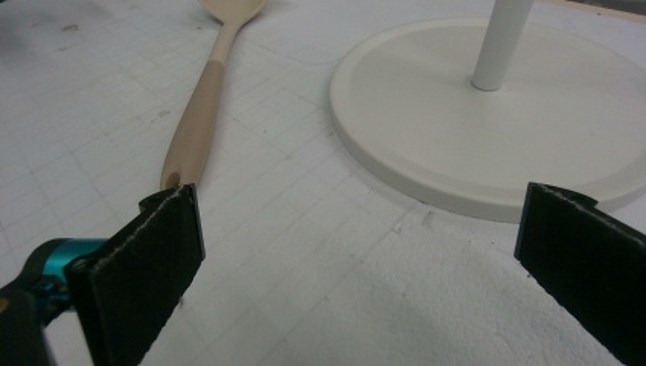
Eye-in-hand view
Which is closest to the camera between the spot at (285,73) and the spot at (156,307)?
The spot at (156,307), by the look of it.
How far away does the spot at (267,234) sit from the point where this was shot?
16.7 centimetres, roughly.
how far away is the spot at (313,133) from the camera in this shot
Maybe 21.6 centimetres.
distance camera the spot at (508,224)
It's roughly 16.0 centimetres from the lens.
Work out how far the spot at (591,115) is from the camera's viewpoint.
Maybe 19.2 centimetres.
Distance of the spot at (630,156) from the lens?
About 16.9 centimetres.
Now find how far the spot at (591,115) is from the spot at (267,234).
Just about 19.9 centimetres.
